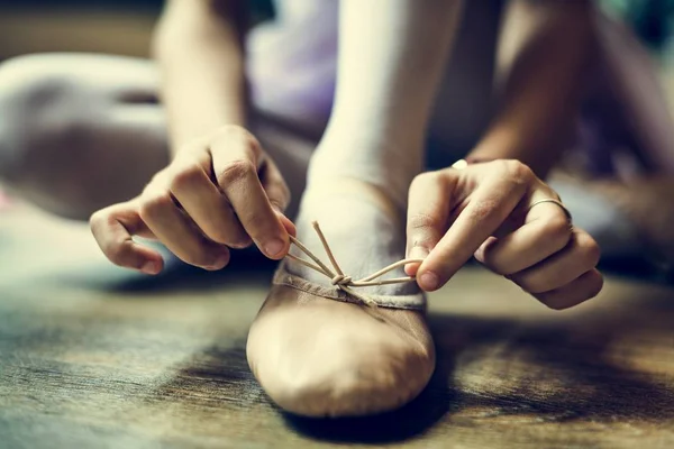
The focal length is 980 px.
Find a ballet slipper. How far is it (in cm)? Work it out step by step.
Location: (339, 346)
Endpoints: (249, 335), (434, 359)
Span in the image = √((434 − 249)² + (359 − 335)²) = 187 px
Real span ≈ 7.4 cm
Distance = focal length × real span ÷ span in the image = 980 × 7.4 ÷ 187 = 38.8 cm
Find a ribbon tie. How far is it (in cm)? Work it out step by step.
Location: (339, 273)
Endpoints: (289, 253), (412, 281)
Span in the image = √((412 − 289)² + (281 − 253)²) = 126 px
Real span ≈ 5.4 cm
Distance = focal length × real span ÷ span in the image = 980 × 5.4 ÷ 126 = 42.0 cm
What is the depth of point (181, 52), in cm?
59.1
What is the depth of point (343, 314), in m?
0.408
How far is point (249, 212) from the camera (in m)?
0.406
